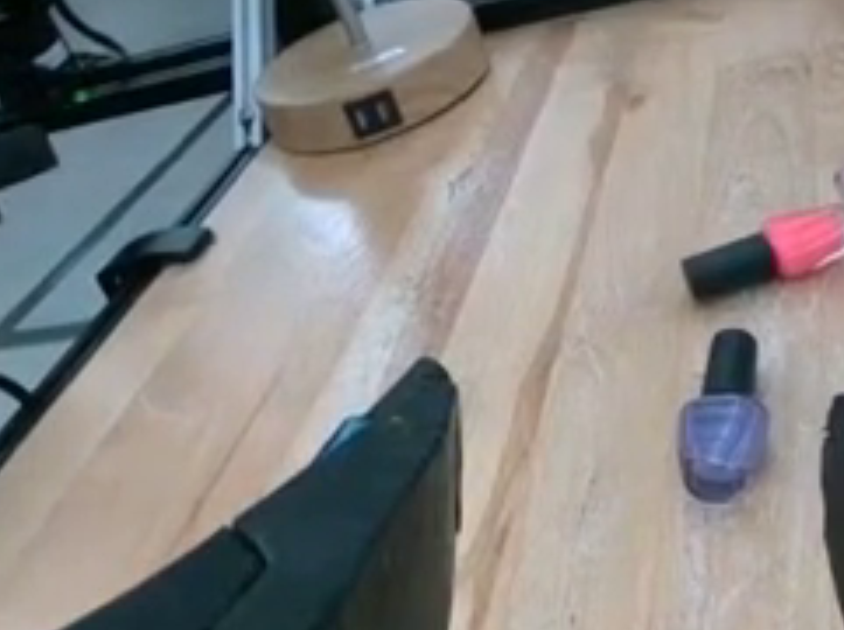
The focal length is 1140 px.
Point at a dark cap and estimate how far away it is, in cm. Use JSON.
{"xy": [733, 267], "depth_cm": 40.0}
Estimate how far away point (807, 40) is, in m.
0.580
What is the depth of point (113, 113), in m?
0.841
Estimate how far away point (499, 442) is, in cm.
37.4
